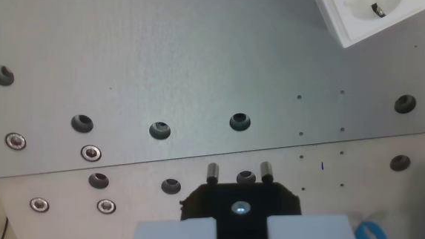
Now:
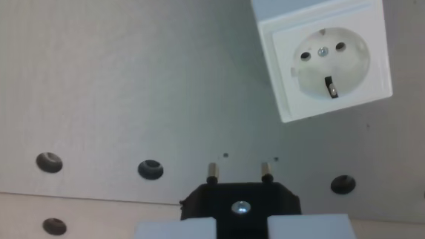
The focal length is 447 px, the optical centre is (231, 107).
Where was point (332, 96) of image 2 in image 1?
[381, 16]
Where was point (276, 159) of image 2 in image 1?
[342, 92]
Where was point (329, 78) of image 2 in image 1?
[375, 4]
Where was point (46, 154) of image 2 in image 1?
[157, 124]
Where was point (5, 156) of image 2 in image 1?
[126, 132]
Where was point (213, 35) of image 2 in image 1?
out of view
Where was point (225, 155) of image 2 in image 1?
[299, 97]
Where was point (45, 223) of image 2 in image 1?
[163, 184]
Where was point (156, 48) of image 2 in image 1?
[229, 17]
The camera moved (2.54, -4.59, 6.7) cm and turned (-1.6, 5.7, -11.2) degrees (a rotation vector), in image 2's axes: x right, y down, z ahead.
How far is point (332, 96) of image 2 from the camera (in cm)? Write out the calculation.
In image 1: (381, 16)
Lens distortion: small
With the camera's turn undone = (381, 16) rotated by (1.6, -5.7, 11.2) degrees = (349, 32)
Shift in y = 32 − 96 = -64 px
Pixels from centre = 32 − 107 = -75 px
Depth = (focal length × move down − pixels from centre × move ahead) ÷ shift = (447 × (-4.59) − (-75) × 6.7) ÷ (-64) = (-2051.73 − (-502.5)) ÷ (-64) = -1549.23 ÷ (-64) = 24.2 cm
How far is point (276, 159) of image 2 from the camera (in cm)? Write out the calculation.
In image 1: (342, 92)
Lens distortion: small
With the camera's turn undone = (342, 92) rotated by (1.6, -5.7, 11.2) degrees = (298, 97)
Shift in y = 97 − 159 = -62 px
Pixels from centre = 97 − 107 = -10 px
Depth = (focal length × move down − pixels from centre × move ahead) ÷ shift = (447 × (-4.59) − (-10) × 6.7) ÷ (-62) = (-2051.73 − (-67)) ÷ (-62) = -1984.73 ÷ (-62) = 32.0 cm
